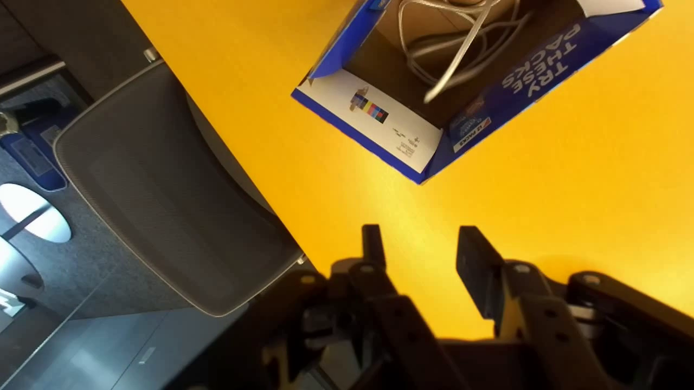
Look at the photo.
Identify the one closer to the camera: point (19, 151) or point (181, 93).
Point (181, 93).
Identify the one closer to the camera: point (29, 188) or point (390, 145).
Point (390, 145).
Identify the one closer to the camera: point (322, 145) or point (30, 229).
Point (322, 145).
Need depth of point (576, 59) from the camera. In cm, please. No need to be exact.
33 centimeters.
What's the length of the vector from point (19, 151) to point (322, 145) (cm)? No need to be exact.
239 centimeters.
